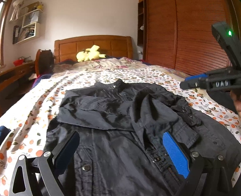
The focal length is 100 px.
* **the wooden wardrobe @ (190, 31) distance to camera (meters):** 0.8
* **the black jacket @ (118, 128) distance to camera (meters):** 0.3
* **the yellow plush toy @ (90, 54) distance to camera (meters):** 1.5
